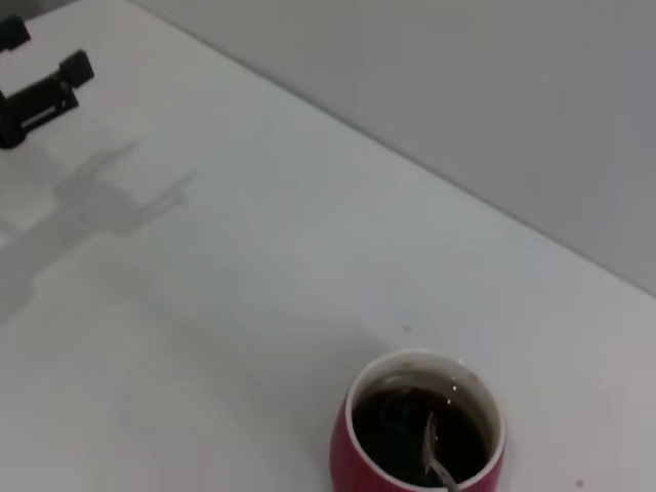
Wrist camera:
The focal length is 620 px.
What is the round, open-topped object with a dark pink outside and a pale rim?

A cup

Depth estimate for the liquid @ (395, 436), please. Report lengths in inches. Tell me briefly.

I'd estimate 14.0in.

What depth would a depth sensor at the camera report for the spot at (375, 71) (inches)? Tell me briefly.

Around 20.2in.

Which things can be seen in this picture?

A pink cup of dark liquid with a utensil in it, part of a black gripper and its shadow, and a white surface beside a grey wall.

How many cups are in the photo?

One

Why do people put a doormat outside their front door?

They use it to wipe dirt off their shoes before going inside.

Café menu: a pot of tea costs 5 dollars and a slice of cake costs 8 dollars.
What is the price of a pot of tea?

A pot of tea costs 5 dollars.

